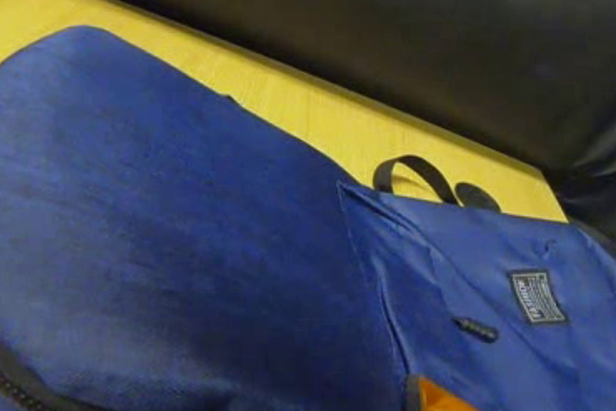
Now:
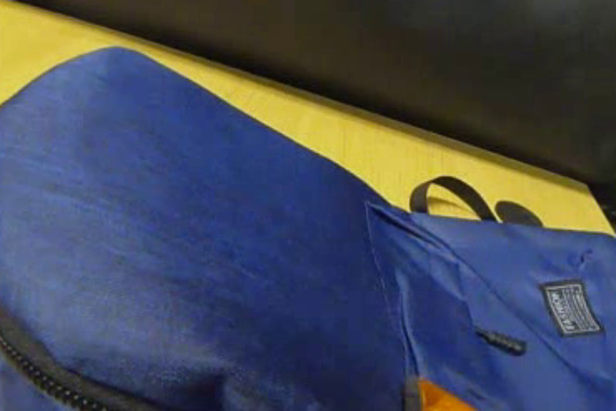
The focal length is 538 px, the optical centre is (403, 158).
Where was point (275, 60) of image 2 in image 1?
[242, 27]
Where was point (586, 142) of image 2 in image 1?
[546, 129]
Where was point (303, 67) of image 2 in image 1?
[270, 35]
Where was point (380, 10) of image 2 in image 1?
out of view
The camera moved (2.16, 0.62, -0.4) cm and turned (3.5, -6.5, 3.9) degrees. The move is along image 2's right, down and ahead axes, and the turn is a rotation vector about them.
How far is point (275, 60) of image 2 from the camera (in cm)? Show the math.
Same point in image 1: (242, 27)
Lens distortion: too large to triangulate
Estimated depth ≈ 57.4 cm
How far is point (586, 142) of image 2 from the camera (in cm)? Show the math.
Same point in image 1: (546, 129)
Lens distortion: too large to triangulate
Estimated depth ≈ 62.9 cm
